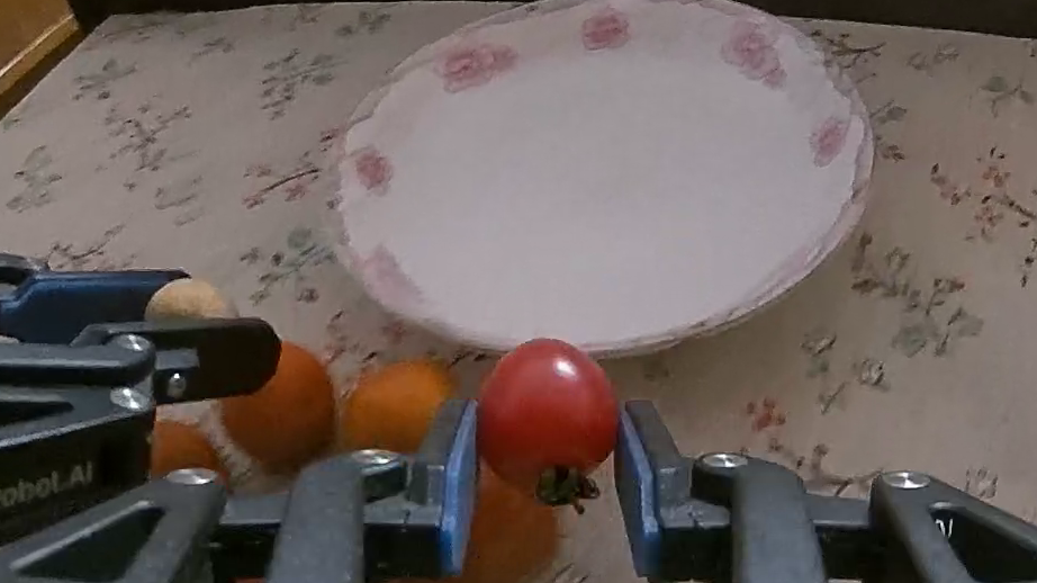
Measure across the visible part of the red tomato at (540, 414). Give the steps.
True size ~ 2.5 cm
Opposite edges: (494, 368), (595, 469)
Apparent size = sqrt((595 - 494)**2 + (469 - 368)**2) = 143 px
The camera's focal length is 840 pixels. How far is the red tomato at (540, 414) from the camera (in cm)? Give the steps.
Depth = focal length * true size / apparent size = 840 * 2.5 / 143 = 14.7 cm
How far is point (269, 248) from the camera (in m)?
0.307
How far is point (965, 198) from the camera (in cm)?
26.9
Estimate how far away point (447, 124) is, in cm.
32.1
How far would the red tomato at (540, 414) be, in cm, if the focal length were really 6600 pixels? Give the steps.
Depth = focal length * true size / apparent size = 6600 * 2.5 / 143 = 115.4 cm
